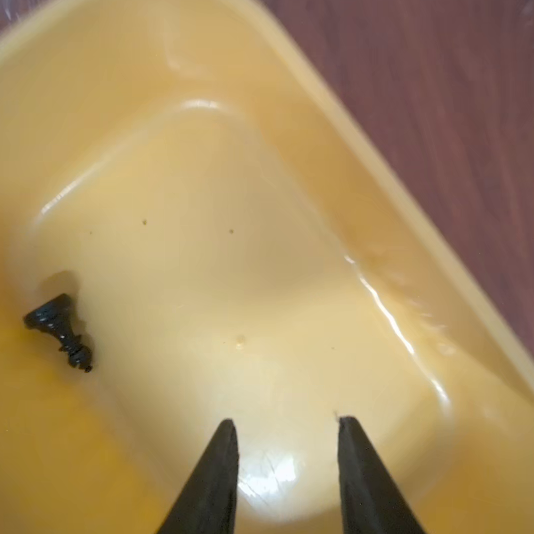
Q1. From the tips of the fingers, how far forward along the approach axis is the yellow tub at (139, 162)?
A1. 10.8cm or so.

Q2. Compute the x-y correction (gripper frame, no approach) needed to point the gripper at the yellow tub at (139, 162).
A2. Move 7.2cm left and 4.6cm up.

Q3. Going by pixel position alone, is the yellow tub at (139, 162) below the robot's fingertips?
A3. No.

